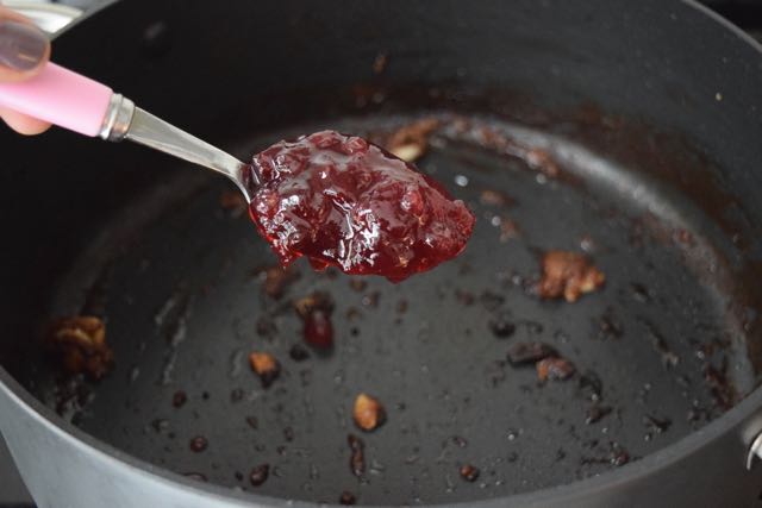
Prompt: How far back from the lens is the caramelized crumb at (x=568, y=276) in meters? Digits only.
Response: 0.490

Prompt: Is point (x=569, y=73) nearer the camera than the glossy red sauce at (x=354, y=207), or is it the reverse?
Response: glossy red sauce at (x=354, y=207)

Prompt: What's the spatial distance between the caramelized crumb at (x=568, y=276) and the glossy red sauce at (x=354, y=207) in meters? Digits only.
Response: 0.123

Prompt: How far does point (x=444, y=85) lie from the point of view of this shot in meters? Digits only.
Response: 0.553

